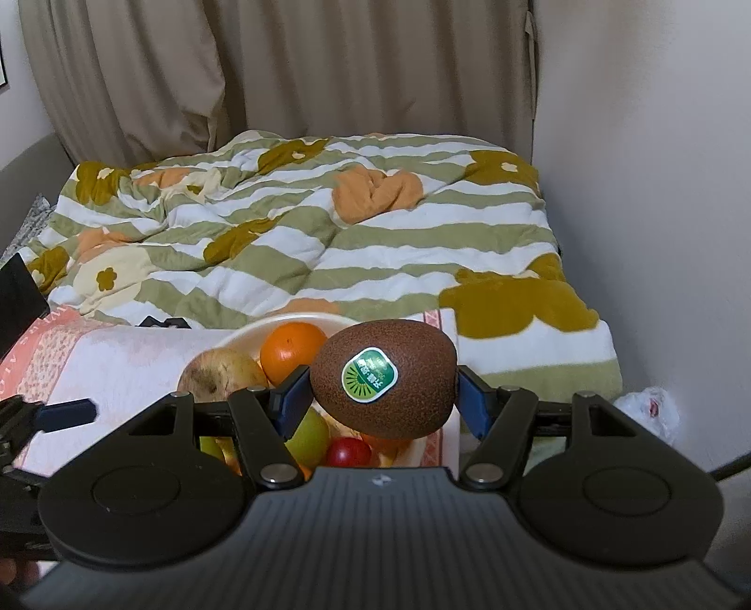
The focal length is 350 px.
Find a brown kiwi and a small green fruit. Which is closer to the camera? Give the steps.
Brown kiwi: pixel (413, 405), depth: about 11.2 cm
Small green fruit: pixel (309, 446), depth: about 20.1 cm
Compare the depths: 11.2 < 20.1
Closer to the camera: brown kiwi
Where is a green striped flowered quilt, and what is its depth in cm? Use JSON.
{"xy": [225, 238], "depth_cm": 73.7}
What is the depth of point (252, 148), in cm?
109.2
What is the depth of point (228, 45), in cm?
97.2
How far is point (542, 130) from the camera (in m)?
0.980
